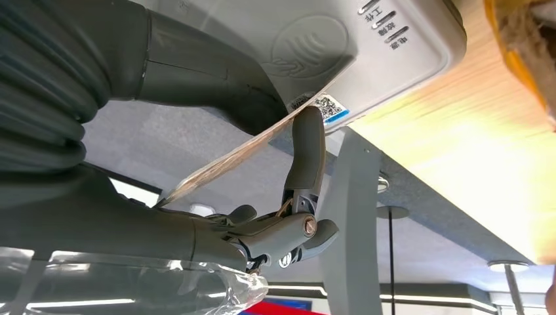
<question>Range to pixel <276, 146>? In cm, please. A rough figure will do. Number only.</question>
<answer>169</answer>
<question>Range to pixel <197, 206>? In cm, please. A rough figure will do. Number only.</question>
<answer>288</answer>
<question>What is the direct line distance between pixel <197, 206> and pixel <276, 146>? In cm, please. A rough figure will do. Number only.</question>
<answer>153</answer>
